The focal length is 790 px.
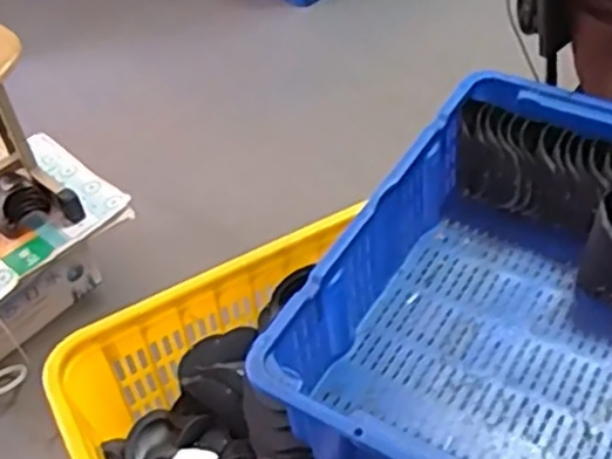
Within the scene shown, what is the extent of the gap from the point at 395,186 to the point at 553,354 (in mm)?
310

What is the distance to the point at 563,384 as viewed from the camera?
1.02 meters

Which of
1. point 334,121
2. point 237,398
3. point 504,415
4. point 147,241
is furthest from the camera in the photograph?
point 334,121

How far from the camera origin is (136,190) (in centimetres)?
199.9

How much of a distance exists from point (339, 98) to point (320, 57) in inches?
7.18

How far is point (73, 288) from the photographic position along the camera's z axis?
5.438 feet

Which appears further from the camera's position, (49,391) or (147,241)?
(147,241)

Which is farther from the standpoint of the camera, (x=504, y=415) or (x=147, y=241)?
(x=147, y=241)

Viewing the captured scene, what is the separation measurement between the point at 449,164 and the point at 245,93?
1.06 m

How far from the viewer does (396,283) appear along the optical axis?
1155 millimetres

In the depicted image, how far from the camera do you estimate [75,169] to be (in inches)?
63.95

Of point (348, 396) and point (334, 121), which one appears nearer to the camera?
point (348, 396)

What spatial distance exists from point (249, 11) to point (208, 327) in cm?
142.7

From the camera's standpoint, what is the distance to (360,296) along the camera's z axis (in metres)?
1.09

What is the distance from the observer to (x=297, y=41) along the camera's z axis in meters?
2.27

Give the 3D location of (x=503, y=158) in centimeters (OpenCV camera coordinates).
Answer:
(29.4, -10.5, 118.2)

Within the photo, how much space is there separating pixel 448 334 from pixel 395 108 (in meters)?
1.03

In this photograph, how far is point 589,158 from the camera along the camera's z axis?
3.673ft

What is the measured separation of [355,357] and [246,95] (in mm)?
1257

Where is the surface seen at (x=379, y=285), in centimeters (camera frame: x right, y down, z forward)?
(10.5, 8.0, 112.9)

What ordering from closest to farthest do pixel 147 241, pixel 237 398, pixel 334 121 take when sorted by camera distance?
pixel 237 398
pixel 147 241
pixel 334 121

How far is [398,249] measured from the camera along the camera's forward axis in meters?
1.17

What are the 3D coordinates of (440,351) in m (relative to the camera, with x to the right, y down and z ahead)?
(0.183, 0.167, 1.073)
